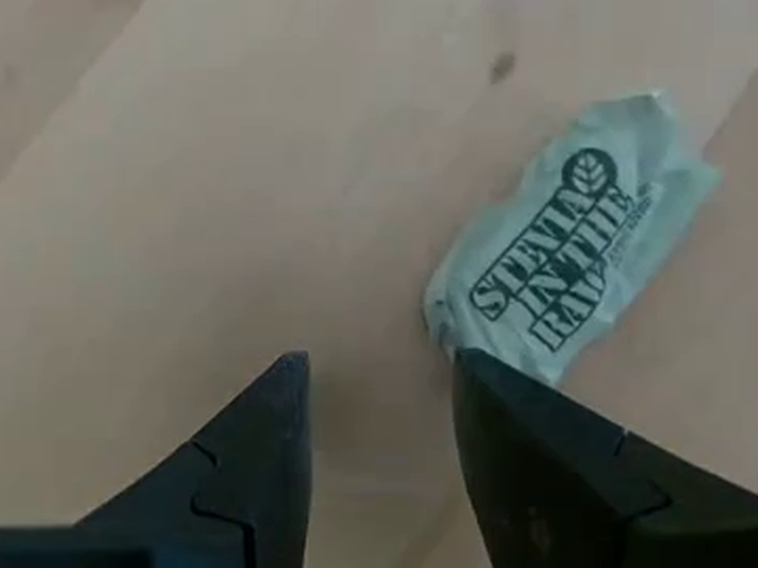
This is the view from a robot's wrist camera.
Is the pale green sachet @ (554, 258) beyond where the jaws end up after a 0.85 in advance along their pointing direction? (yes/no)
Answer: No
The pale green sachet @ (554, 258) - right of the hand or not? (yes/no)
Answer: Yes
